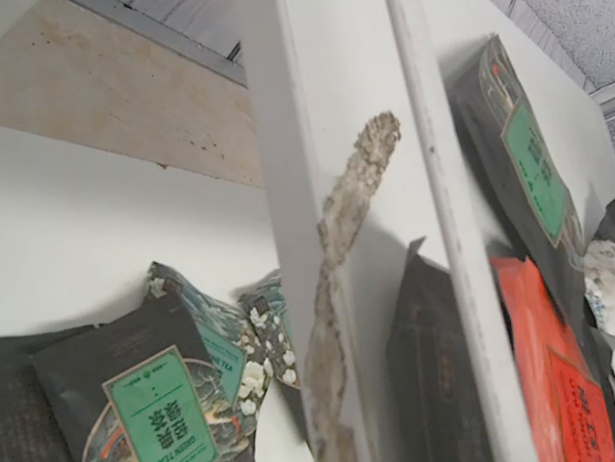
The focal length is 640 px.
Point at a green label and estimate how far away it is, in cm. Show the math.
Position in the image: (155, 397)
Endpoints: (129, 439), (200, 409)
Size in the image = √((200 - 129)² + (439 - 409)²) = 77 px
Real size ≈ 3.1 cm
Distance from the camera = focal length · real size / size in the image = 640 · 3.1 / 77 = 25.8 cm
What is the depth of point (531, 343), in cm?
15.7
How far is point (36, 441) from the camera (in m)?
0.225
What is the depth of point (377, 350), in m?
0.114
